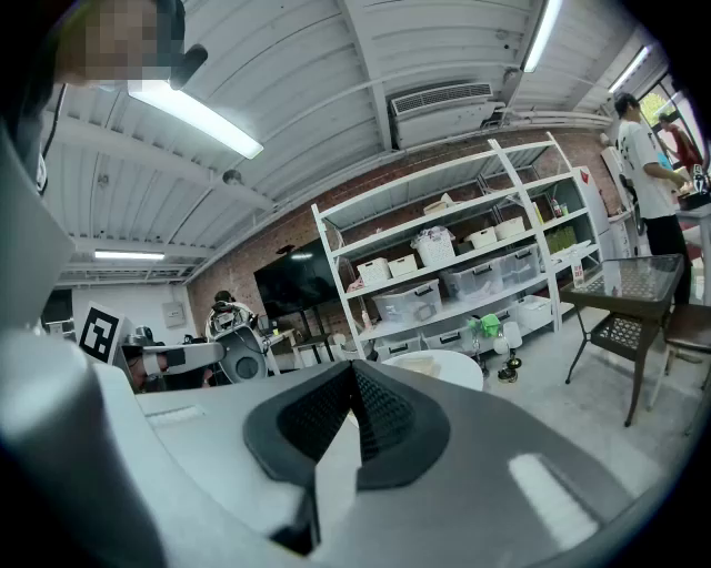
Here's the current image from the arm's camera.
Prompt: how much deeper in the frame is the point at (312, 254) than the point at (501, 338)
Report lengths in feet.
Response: 2.8

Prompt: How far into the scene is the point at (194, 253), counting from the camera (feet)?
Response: 9.1

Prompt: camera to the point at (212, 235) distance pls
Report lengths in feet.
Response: 9.0

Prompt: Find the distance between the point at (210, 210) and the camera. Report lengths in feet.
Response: 6.9

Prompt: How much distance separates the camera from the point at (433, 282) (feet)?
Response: 4.4

